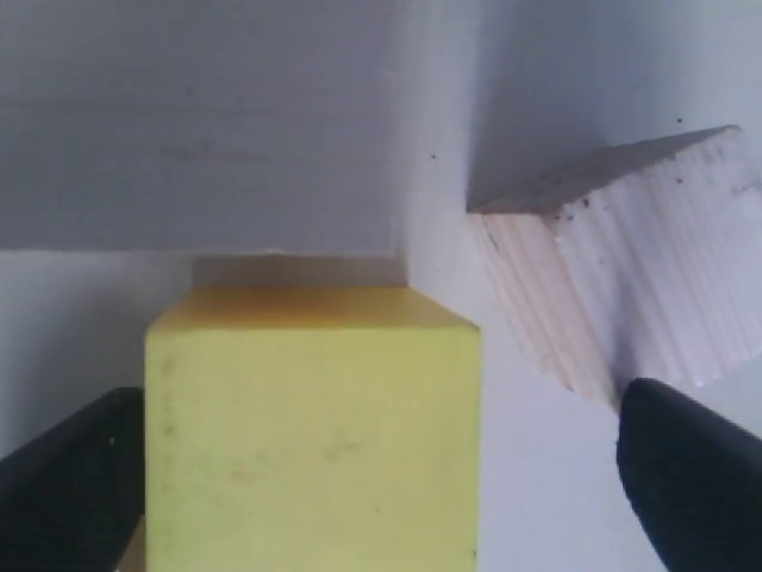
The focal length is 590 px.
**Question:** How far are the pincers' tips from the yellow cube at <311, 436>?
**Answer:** 2.0 cm

